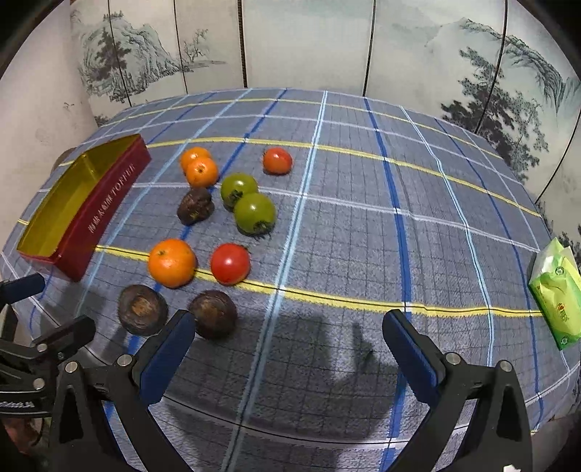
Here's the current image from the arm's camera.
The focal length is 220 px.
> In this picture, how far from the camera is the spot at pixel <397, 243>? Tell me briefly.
From the viewpoint of this photo, the spot at pixel <397, 243> is 19.8 cm away.
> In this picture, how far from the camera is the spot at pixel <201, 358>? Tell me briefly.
From the viewpoint of this photo, the spot at pixel <201, 358> is 13.8 cm away.
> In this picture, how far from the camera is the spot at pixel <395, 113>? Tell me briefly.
From the viewpoint of this photo, the spot at pixel <395, 113> is 42.5 cm away.
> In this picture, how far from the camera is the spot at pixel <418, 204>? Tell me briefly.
From the viewpoint of this photo, the spot at pixel <418, 204> is 23.1 cm away.
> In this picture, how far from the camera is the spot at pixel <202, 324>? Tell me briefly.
From the viewpoint of this photo, the spot at pixel <202, 324> is 13.4 cm away.
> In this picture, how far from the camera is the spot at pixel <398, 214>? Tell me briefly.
From the viewpoint of this photo, the spot at pixel <398, 214> is 22.0 cm away.
